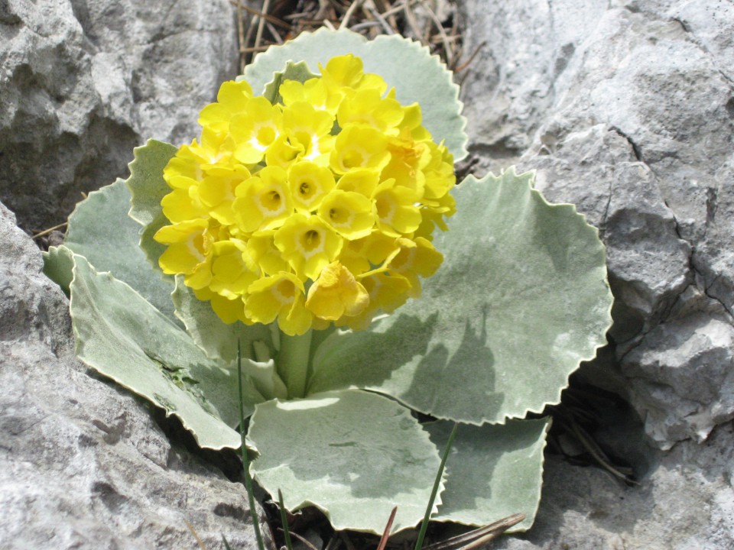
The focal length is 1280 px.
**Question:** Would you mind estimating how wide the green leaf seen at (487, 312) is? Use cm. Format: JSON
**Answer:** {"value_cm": 5.5}

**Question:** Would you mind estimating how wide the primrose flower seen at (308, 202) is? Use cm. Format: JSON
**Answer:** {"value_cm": 7.5}

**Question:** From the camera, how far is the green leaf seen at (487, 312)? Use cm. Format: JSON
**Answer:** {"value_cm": 35.5}

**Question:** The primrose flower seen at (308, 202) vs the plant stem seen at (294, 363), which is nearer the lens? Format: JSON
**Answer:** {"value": "primrose flower"}

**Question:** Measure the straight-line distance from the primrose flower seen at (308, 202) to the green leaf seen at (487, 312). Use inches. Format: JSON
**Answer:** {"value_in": 2.8}

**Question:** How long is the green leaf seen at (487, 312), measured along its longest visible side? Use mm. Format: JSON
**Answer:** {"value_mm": 91}

